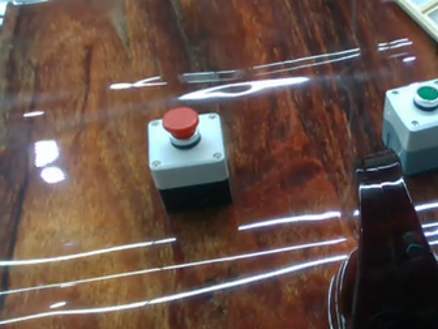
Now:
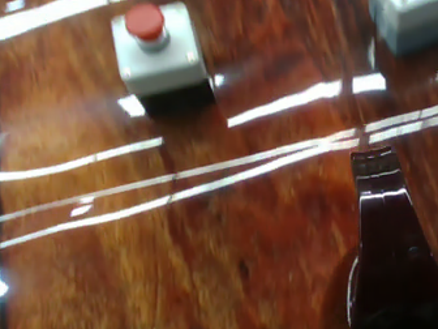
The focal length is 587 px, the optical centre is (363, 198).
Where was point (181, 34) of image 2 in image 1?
[212, 136]
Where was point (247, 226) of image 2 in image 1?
[247, 321]
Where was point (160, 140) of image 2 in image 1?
[175, 238]
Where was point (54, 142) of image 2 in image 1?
[71, 228]
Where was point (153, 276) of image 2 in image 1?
out of view
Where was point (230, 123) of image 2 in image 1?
[242, 223]
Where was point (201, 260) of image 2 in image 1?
out of view
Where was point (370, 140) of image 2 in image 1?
hidden
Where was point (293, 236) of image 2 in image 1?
out of view
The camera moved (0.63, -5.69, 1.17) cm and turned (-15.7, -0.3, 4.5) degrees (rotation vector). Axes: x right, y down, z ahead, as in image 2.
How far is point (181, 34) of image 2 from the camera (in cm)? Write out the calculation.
Match in image 1: (212, 136)
Lens distortion: small
Without the rotation = (212, 136) rotated by (15.7, 0.3, -4.5) degrees = (194, -22)
Parallax in y = -22 - 34 = -56 px
Pixels from centre = -22 - 198 = -220 px
Depth = (focal length * move down - pixels from centre * move ahead) / parallax = (587 * (-5.69) - (-220) * 1.17) / (-56) = (-3340.03 - (-257.4)) / (-56) = -3082.63 / (-56) = 55.0 cm
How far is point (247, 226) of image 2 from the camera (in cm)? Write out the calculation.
Match in image 1: (247, 321)
Lens distortion: small
Without the rotation = (247, 321) rotated by (15.7, 0.3, -4.5) degrees = (256, 167)
Parallax in y = 167 - 226 = -59 px
Pixels from centre = 167 - 198 = -31 px
Depth = (focal length * move down - pixels from centre * move ahead) / parallax = (587 * (-5.69) - (-31) * 1.17) / (-59) = (-3340.03 - (-36.27)) / (-59) = -3303.76 / (-59) = 56.0 cm
